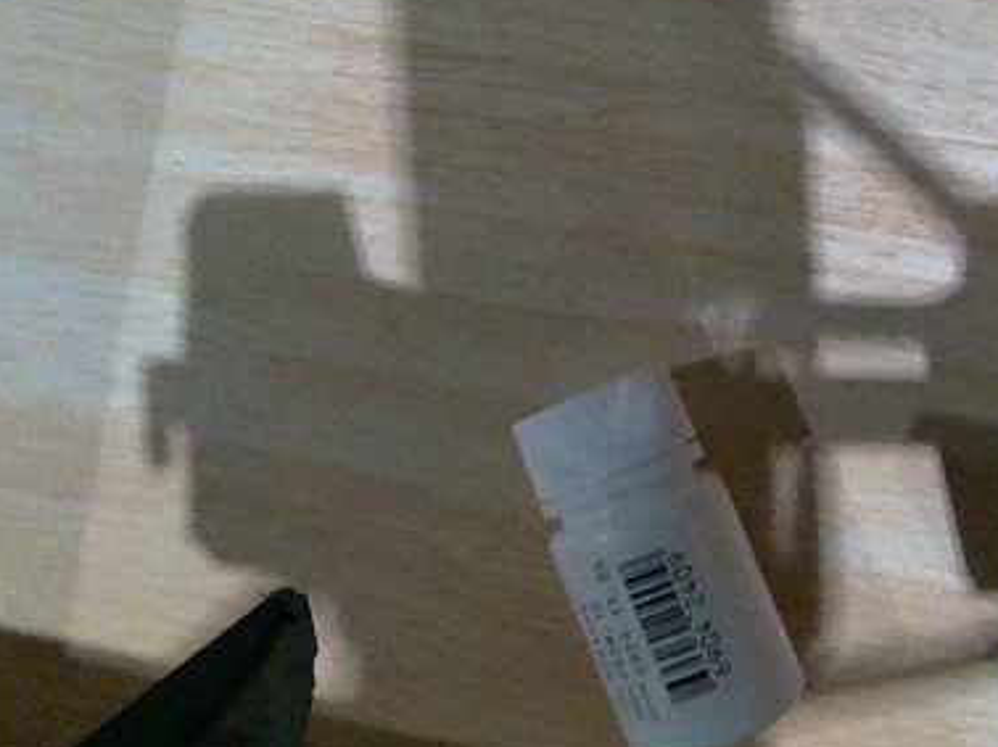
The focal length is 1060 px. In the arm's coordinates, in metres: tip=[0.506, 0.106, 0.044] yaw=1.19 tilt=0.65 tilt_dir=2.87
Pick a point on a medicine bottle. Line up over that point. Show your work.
Medicine bottle: at (656, 571)
Going straight down, the gripper lands at: (730, 598)
Gap right in the image ≈ -0.010 m
Gap up in the image ≈ 0.004 m
Image right, in the arm's axes = (cos(yaw), sin(yaw)) = (cos(1.19), sin(1.19)) = (0.372, 0.928)
Image up, in the arm's axes = (-sin(yaw), cos(yaw)) = (-0.928, 0.372)
Move = gap right × image right + gap up × image up = -0.010 × (0.372, 0.928) + 0.004 × (-0.928, 0.372) = (-0.007, -0.008) m
New position = tip + move = (0.506, 0.106) + (-0.007, -0.008) = (0.499, 0.098) m
Distance to move = √((-0.007)² + (-0.008)²) = 0.011 m
Lined up before moving (within 0.02 m)? 0.011 < 0.02, so yes
